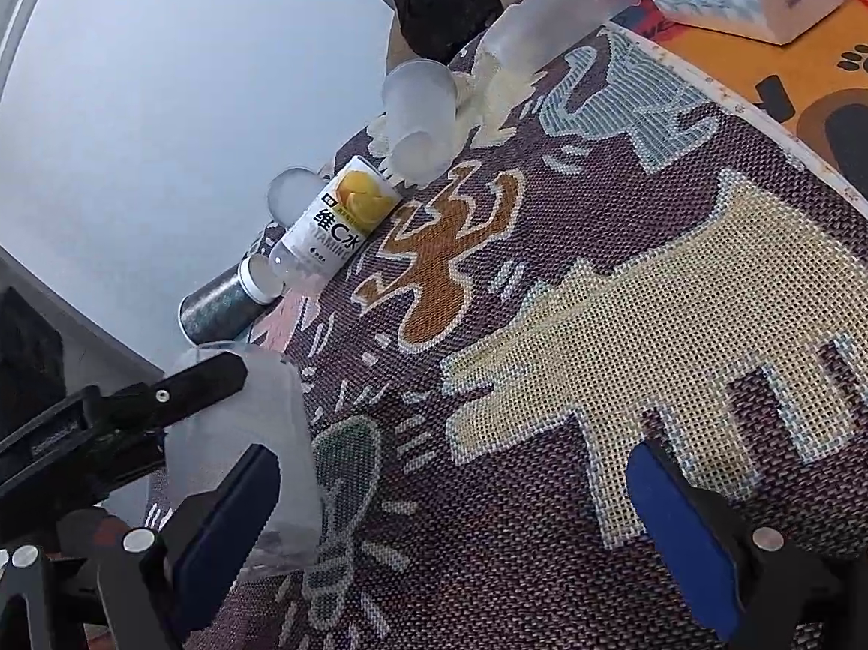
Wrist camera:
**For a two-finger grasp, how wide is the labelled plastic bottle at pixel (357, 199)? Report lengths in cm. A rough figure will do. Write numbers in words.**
six centimetres

